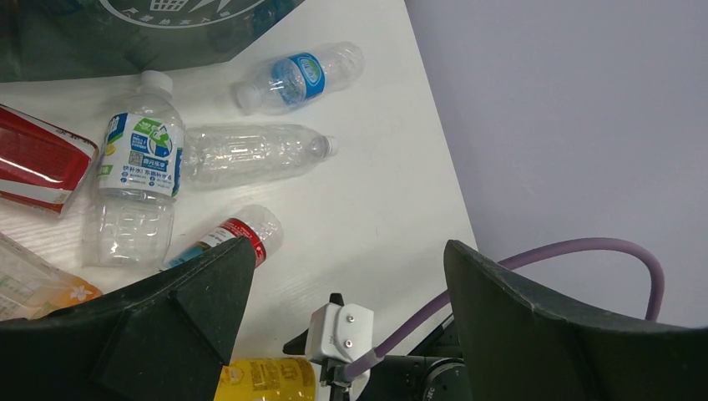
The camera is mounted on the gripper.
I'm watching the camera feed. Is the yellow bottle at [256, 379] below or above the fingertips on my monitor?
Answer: Below
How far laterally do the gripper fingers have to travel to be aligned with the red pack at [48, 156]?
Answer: 9.3 in left
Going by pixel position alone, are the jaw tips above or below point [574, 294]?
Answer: Above
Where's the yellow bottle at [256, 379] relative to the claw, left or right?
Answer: Left
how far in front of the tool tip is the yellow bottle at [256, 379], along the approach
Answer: 0.3 in
